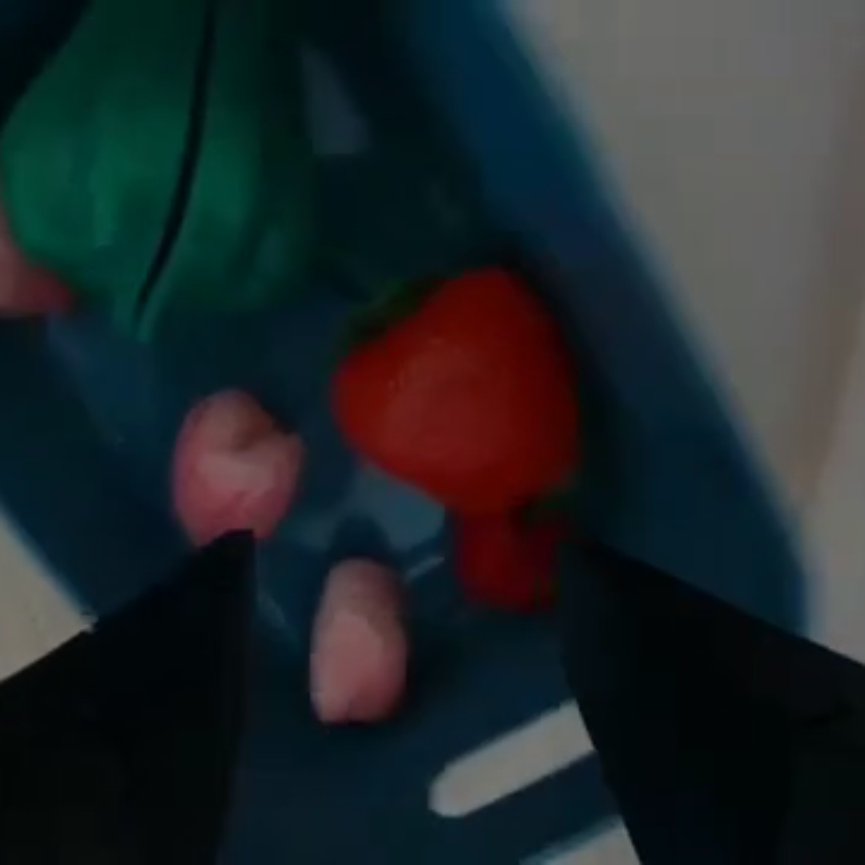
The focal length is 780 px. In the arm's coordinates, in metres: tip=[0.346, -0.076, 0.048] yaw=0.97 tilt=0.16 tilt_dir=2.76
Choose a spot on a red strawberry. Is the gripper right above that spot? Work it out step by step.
Red strawberry: at (462, 388)
Where the gripper would land: (393, 483)
Offset right in the image ≈ 0.010 m
Offset up in the image ≈ 0.024 m
Image right, in the arm's axes = (cos(yaw), sin(yaw)) = (cos(0.97), sin(0.97)) = (0.565, 0.825)
Image up, in the arm's axes = (-sin(yaw), cos(yaw)) = (-0.825, 0.565)
Move = offset right × image right + offset up × image up = 0.010 × (0.565, 0.825) + 0.024 × (-0.825, 0.565) = (-0.014, 0.022) m
New position = tip + move = (0.346, -0.076) + (-0.014, 0.022) = (0.332, -0.054) m
Distance to move = √((-0.014)² + 0.022²) = 0.026 m
Lined up (within 0.02 m)? 0.026 ≥ 0.02, so no
